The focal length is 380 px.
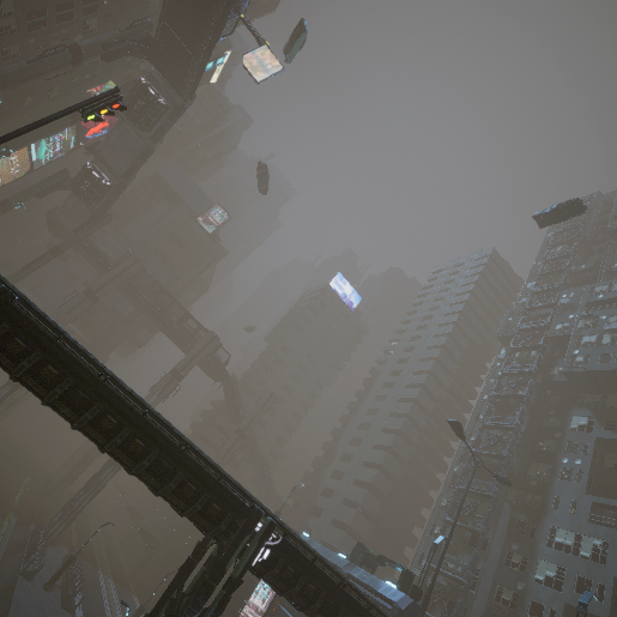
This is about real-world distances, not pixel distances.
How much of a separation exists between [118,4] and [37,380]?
49.9 metres

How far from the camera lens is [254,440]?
218 ft

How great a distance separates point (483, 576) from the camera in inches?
1341

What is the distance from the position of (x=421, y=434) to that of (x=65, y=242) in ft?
192

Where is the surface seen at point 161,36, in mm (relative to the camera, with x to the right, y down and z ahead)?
(-14197, -26465, 36895)

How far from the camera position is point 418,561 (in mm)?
41219

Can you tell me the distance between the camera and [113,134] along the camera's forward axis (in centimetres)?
4696

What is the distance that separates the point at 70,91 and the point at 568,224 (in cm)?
8048

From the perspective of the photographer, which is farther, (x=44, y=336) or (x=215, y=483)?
(x=215, y=483)

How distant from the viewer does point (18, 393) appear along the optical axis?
190 feet

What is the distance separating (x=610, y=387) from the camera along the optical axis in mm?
39213

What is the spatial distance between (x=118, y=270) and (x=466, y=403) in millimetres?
61363

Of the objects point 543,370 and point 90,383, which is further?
point 543,370

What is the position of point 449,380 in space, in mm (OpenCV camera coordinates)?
(24970, 12487, 66518)

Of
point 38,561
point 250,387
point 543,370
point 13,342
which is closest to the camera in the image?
point 13,342

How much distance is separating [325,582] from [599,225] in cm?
7031

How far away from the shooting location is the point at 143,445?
49.0 feet

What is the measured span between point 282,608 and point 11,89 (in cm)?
4666

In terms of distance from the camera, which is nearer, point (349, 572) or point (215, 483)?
point (215, 483)

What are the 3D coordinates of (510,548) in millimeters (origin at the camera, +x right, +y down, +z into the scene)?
(18780, 22022, 35395)

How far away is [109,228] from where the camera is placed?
74.7 m

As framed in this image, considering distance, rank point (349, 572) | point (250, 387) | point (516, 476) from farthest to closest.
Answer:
point (250, 387), point (516, 476), point (349, 572)

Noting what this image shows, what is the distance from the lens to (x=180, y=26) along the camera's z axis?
114 ft
